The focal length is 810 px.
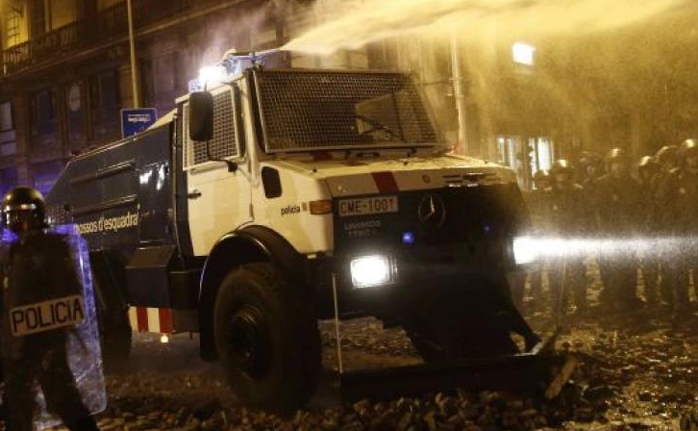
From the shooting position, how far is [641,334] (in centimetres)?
901

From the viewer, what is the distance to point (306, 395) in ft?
20.0

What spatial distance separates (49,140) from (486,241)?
2647cm

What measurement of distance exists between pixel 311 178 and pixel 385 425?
1850mm

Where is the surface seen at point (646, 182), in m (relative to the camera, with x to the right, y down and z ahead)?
(3.70, -0.43, 10.68)

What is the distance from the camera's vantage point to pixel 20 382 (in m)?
5.15

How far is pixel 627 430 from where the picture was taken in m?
5.69

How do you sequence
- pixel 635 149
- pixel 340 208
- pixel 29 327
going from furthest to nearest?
pixel 635 149, pixel 340 208, pixel 29 327

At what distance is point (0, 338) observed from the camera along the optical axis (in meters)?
5.14

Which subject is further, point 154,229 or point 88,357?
point 154,229

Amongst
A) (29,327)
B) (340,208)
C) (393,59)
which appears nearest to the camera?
(29,327)

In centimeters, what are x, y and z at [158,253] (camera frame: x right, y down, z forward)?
(-183, 37, 766)

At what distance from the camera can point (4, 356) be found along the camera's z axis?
5145mm

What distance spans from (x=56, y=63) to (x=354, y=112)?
2334 cm

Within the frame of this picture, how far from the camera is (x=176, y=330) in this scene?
23.8ft

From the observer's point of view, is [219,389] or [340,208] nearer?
[340,208]

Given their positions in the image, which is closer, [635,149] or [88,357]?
[88,357]

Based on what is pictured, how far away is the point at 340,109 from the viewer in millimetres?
7202

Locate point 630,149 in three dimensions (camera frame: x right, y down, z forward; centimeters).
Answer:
(850, -204, 2584)

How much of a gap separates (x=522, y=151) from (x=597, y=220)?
1415 centimetres

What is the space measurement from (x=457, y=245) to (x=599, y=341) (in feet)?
10.1

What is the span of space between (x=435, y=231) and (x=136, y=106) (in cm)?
1371

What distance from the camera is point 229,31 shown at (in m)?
22.3
